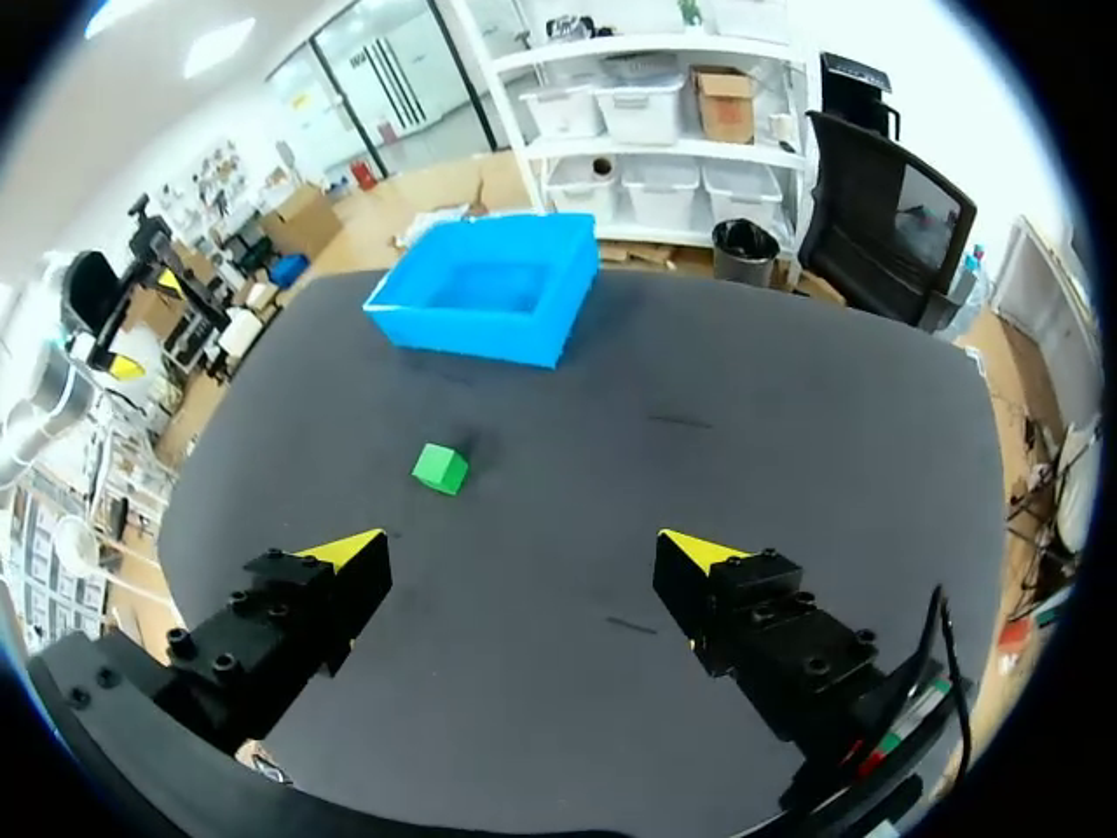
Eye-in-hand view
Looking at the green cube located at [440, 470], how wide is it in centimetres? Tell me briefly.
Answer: Probably around 4.0 centimeters.
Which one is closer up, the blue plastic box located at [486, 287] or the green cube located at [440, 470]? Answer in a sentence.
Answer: The green cube is nearer the lens.
